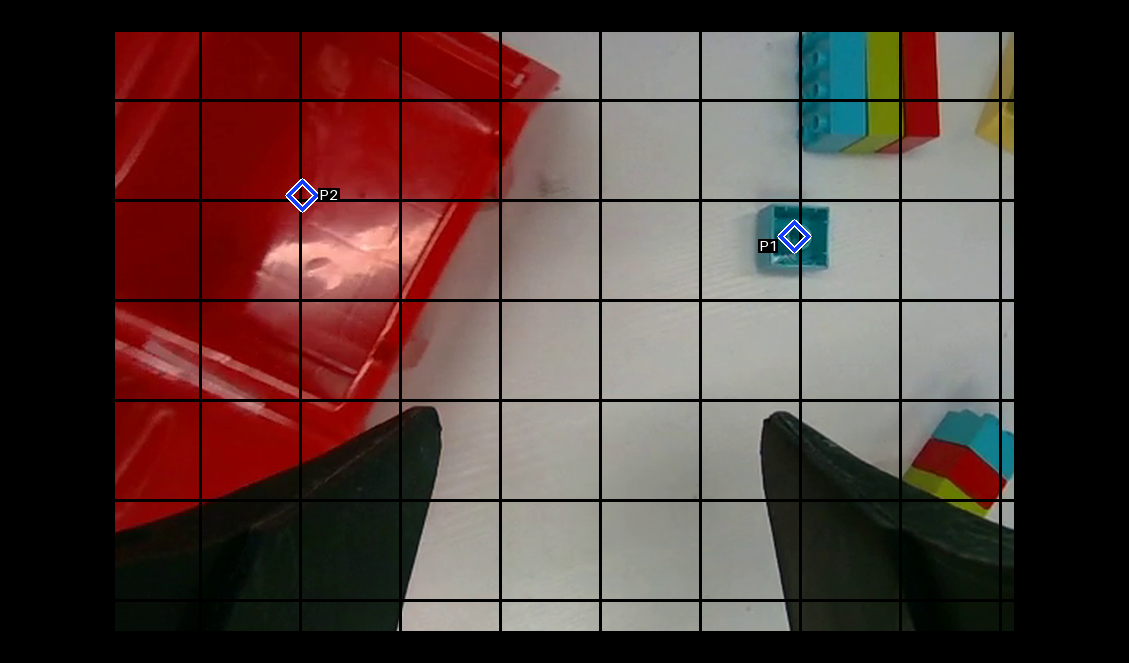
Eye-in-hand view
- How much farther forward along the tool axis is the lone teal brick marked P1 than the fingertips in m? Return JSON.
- {"estimate_m": 0.17}
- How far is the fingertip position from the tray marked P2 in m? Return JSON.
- {"estimate_m": 0.23}
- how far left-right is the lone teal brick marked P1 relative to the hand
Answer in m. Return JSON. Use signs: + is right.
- {"right_m": 0.10}
